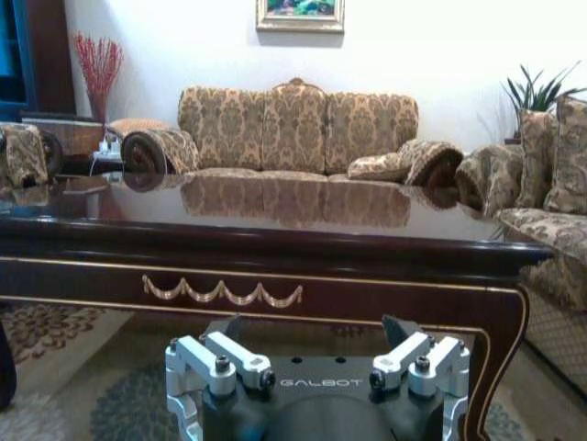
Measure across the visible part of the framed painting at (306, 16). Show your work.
Actual size ≈ 75.6 cm
Edge pixels: (257, 16), (343, 16)
Apparent size = 343 − 257 = 86 px
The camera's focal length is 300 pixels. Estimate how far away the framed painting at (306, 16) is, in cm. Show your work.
Distance = focal length × actual size ÷ apparent size = 300 × 75.6 ÷ 86 = 263.7 cm
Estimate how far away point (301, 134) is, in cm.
246.5
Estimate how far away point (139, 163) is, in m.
2.013
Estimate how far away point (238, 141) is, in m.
2.493
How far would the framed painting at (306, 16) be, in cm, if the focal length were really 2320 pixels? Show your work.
Distance = focal length × actual size ÷ apparent size = 2320 × 75.6 ÷ 86 = 2039.4 cm
